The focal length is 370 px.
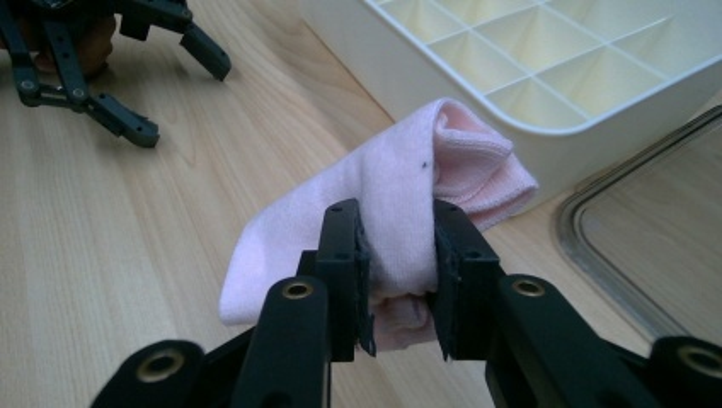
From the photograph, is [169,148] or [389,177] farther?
[169,148]

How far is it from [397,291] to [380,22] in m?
0.169

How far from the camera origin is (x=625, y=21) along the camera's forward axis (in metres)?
0.270

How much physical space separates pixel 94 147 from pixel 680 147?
396 millimetres

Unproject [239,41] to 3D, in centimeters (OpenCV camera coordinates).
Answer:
(-10.8, -14.4, 32.7)

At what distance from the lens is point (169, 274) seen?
200mm

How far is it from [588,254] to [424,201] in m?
0.158

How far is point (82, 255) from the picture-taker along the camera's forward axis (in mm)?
208

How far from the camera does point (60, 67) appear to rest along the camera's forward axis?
21.8cm

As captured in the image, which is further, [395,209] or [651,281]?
[651,281]

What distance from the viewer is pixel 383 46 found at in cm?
21.7

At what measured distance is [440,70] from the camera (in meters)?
0.176

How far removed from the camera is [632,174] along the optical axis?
0.755 ft

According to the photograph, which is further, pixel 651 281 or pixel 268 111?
pixel 268 111

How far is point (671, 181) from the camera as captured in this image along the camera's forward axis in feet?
0.744

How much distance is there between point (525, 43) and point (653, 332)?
0.212 meters

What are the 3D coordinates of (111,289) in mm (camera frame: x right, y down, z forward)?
(-132, 46, 196)

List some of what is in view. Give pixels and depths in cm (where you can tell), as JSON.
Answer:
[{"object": "clear flat lid", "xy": [647, 247]}, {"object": "light wood worktop", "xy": [109, 255], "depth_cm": 20.8}, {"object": "folded pale pink knit cloth", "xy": [383, 211], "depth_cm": 9.0}, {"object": "white plastic divided tray", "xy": [545, 77], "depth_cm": 22.2}]
